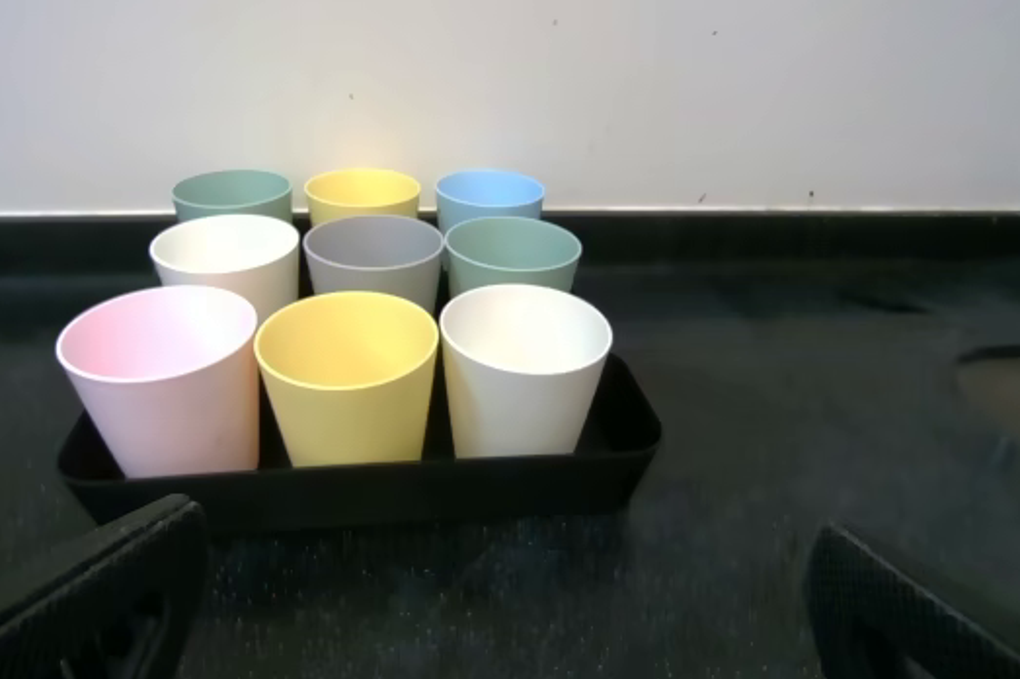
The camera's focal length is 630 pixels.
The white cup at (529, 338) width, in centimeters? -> ~6.3cm
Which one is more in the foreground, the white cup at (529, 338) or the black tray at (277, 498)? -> the black tray
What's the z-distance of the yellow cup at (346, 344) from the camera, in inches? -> ~11.6in
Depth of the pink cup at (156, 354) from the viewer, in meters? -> ~0.280m
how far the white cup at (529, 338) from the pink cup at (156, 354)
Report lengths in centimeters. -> ~17.1cm
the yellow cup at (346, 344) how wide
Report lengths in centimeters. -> ~6.5cm
